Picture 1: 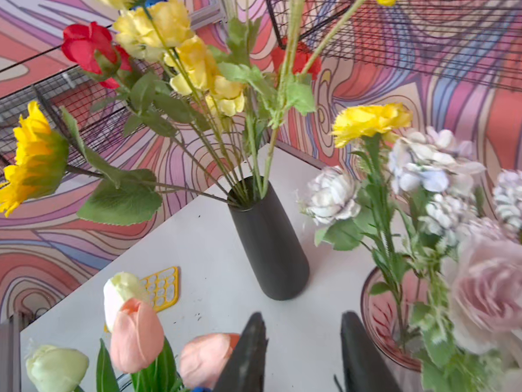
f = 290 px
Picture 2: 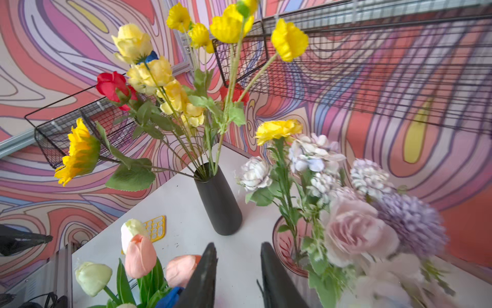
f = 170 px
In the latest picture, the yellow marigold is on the left.
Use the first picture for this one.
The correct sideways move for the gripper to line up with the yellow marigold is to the left.
